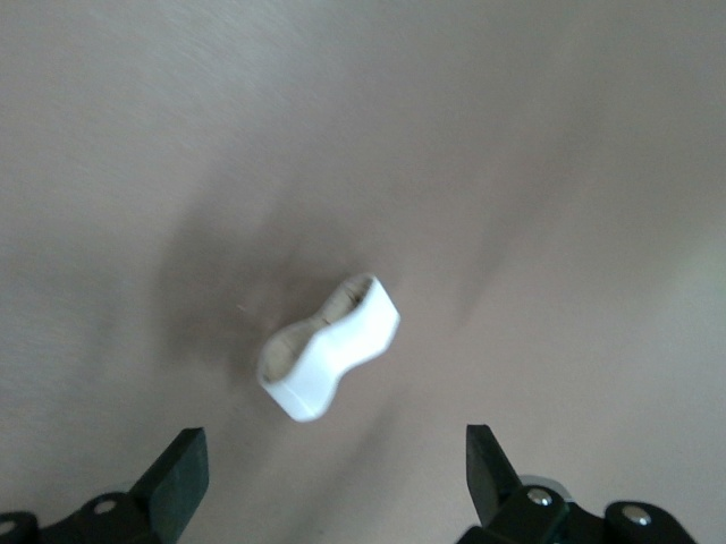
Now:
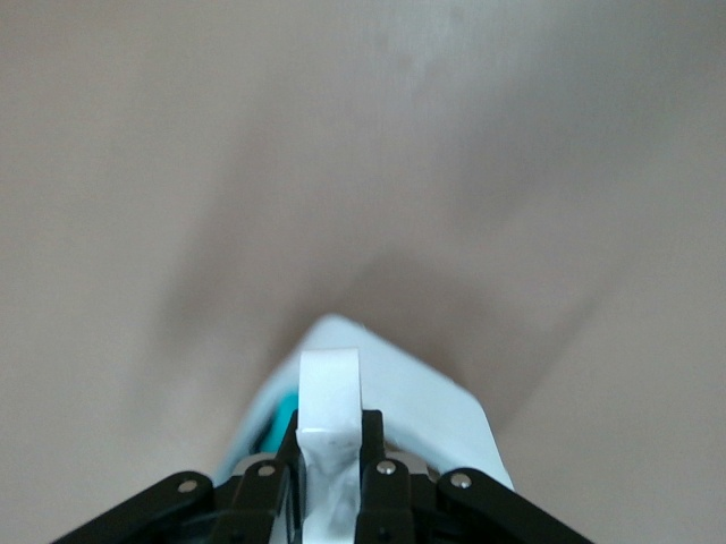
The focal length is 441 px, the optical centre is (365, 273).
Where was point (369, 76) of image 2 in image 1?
out of view
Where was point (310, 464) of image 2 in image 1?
moved
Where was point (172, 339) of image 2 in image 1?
out of view
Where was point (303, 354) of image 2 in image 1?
moved
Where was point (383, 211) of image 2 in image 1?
out of view
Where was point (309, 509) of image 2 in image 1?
moved
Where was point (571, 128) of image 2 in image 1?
[229, 291]
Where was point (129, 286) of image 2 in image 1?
out of view
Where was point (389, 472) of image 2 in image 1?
on the gripper
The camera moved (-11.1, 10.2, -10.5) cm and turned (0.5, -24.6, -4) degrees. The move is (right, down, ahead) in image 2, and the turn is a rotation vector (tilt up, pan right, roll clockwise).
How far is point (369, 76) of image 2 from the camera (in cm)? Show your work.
Match in image 1: out of view, so can't triangulate
Depth by eye ~ 28.5 cm
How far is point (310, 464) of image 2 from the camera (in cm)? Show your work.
Match in image 1: it moved, so can't triangulate
Depth by eye ~ 13.1 cm
